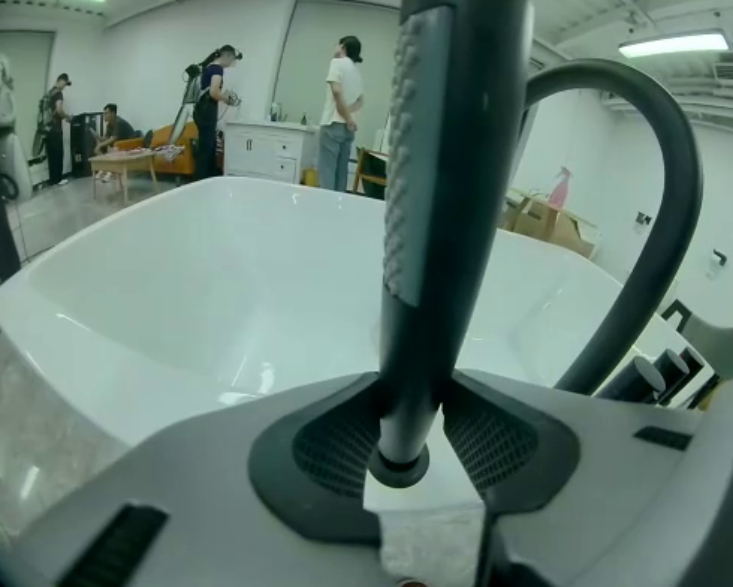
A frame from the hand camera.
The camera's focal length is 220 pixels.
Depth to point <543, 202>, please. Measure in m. 0.712 metres.
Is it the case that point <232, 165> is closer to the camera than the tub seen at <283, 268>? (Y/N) N.
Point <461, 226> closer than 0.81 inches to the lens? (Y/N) N.
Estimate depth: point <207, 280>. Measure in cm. 59.1 centimetres.
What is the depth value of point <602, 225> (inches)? 83.1 inches.
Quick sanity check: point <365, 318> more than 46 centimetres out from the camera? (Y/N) Y.
